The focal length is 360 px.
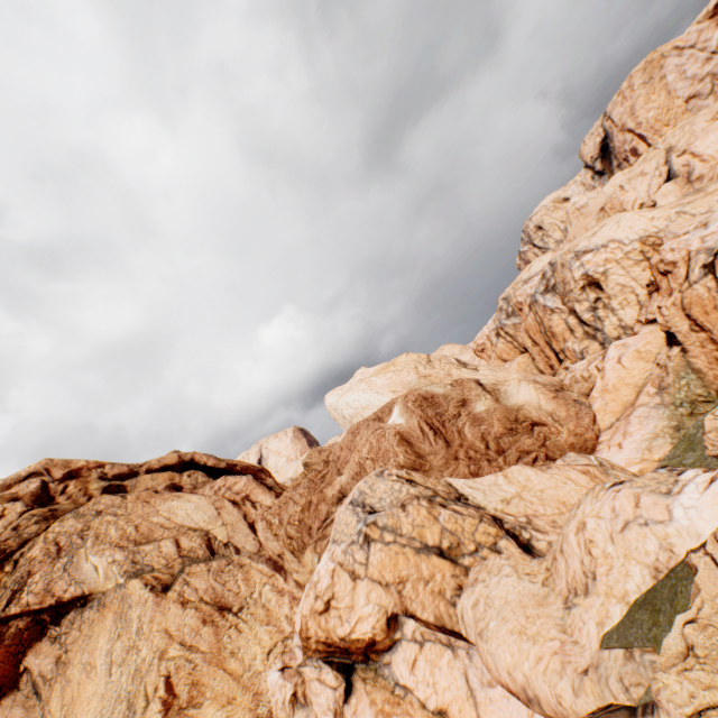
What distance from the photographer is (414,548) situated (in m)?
17.2

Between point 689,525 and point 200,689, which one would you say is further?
point 200,689

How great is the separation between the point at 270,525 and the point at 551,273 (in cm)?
4251

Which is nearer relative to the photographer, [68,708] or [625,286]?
[68,708]

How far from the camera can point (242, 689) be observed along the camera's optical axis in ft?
51.7

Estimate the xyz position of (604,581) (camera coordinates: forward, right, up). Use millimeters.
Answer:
(10328, 7052, -6407)

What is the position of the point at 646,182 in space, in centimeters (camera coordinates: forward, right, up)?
(4659, 3735, 2293)

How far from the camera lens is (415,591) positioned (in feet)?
52.5

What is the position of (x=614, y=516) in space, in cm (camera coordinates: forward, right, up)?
(1075, 764, -472)

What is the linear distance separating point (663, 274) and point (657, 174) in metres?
32.5

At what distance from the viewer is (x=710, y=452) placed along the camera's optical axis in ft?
22.1

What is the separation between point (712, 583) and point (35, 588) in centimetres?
2659

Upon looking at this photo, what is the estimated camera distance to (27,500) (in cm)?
2453

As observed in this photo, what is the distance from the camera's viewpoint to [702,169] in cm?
4203

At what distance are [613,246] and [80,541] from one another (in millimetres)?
50241

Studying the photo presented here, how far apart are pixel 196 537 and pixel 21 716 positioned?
9.36m

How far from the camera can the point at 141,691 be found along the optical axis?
1483 centimetres

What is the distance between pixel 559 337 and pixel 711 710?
42601 millimetres

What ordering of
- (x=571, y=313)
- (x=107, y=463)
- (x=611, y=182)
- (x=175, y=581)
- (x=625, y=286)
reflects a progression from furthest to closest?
(x=611, y=182), (x=571, y=313), (x=625, y=286), (x=107, y=463), (x=175, y=581)

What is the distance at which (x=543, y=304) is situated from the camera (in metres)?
44.6

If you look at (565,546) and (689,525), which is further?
(565,546)

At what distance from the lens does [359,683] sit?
14758 millimetres

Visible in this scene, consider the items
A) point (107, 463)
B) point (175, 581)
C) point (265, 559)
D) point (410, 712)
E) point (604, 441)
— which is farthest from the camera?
point (107, 463)
